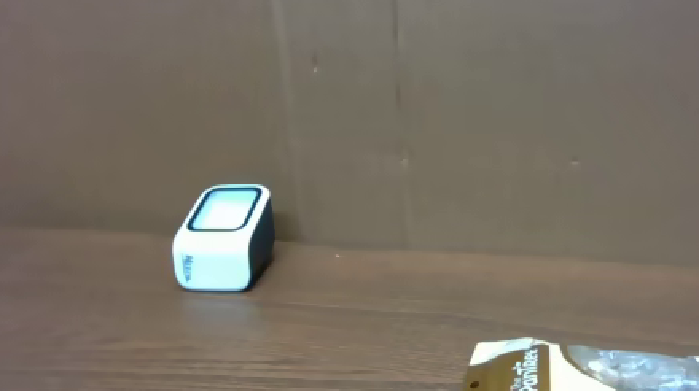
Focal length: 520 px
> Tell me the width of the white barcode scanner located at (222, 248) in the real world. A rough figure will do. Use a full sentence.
The estimated width of the white barcode scanner located at (222, 248) is 11 cm.
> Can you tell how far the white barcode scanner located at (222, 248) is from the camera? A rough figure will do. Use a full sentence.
Relative to the camera, the white barcode scanner located at (222, 248) sits at a depth of 55 cm.
